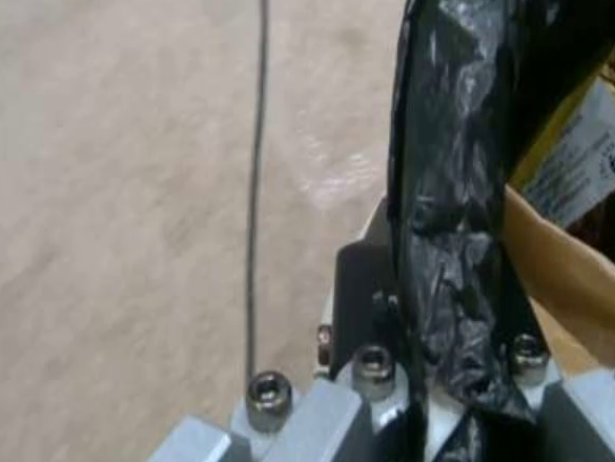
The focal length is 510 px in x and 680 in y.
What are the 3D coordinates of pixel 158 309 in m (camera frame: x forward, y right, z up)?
(0.549, -0.156, -0.062)

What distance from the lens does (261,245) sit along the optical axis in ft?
1.837

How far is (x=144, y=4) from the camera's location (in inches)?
31.54

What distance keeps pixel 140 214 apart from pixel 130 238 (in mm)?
26

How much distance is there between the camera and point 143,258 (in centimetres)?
58.3

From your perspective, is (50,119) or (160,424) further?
(50,119)

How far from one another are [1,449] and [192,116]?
346 mm

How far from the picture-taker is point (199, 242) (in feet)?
1.896

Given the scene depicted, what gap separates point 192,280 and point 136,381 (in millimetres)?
95

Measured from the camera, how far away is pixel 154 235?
0.594m

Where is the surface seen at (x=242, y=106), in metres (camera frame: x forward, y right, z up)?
(0.662, -0.082, 0.118)

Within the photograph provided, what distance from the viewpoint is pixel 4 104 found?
0.753 meters

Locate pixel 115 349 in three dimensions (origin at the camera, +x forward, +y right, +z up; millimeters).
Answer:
(537, -196, -92)

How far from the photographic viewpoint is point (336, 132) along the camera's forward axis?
61.4cm

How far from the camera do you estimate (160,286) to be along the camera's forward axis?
0.561 meters

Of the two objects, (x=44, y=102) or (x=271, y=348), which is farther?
(x=44, y=102)

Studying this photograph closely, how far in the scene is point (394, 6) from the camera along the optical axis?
0.692 m

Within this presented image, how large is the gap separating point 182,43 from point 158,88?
0.230 feet

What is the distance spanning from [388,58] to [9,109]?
1.733 feet

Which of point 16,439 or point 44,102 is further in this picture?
point 44,102

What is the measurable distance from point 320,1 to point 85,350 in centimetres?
45.5
